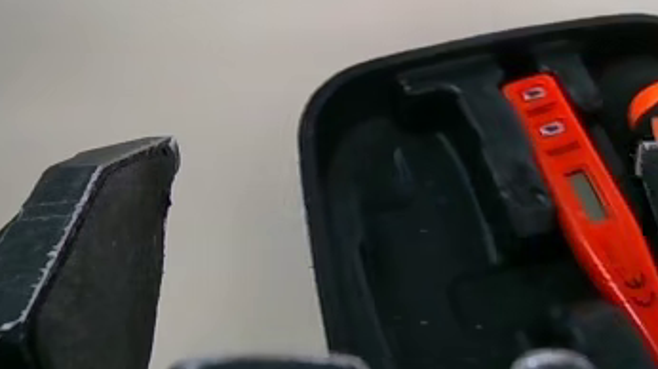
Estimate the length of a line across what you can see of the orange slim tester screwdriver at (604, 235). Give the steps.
Physical span ≈ 1.9 cm
Edges: (572, 252), (635, 220)
Apparent span = √((635 − 572)² + (252 − 220)²) = 71 px
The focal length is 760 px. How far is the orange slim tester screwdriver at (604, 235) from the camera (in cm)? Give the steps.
Depth = focal length × physical span ÷ apparent span = 760 × 1.9 ÷ 71 = 20.3 cm
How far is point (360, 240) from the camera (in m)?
0.198
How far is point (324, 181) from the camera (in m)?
0.210
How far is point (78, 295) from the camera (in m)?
0.066
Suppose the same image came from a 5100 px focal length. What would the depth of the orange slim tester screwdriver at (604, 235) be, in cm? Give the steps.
Depth = focal length × physical span ÷ apparent span = 5100 × 1.9 ÷ 71 = 136.5 cm
